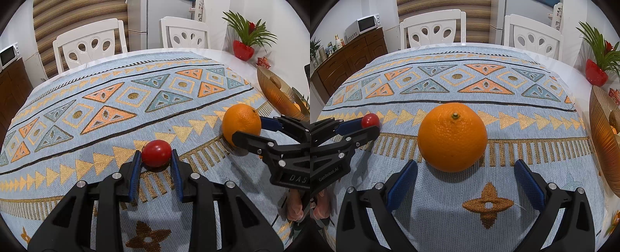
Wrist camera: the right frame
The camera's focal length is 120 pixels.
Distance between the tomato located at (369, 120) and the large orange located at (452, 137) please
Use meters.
0.122
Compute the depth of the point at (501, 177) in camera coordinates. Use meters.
0.103
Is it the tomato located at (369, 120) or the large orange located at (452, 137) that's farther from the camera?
tomato
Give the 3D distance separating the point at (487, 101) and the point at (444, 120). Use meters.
0.100
